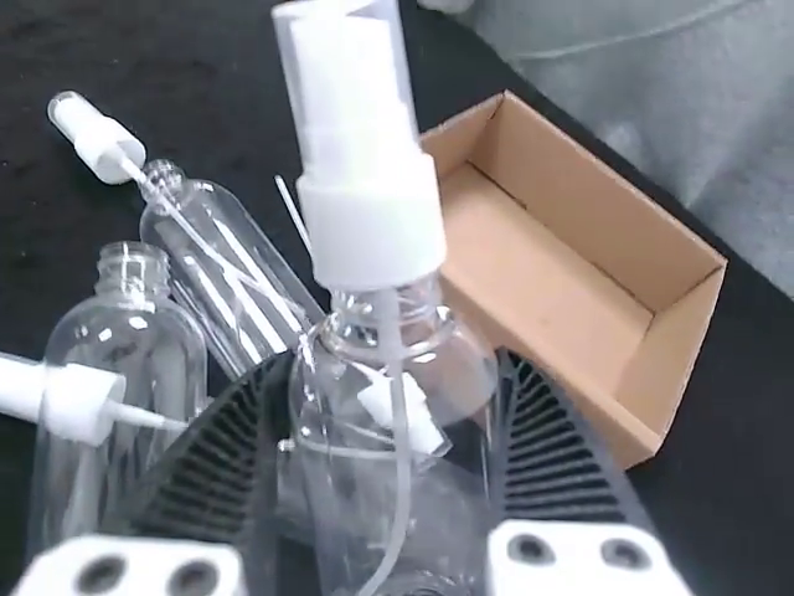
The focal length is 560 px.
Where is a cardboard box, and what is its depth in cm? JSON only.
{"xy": [568, 267], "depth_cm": 32.3}
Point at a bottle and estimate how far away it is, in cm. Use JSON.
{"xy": [128, 332], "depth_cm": 15.8}
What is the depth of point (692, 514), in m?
0.25
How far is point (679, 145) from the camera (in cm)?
40.0
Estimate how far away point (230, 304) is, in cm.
20.9
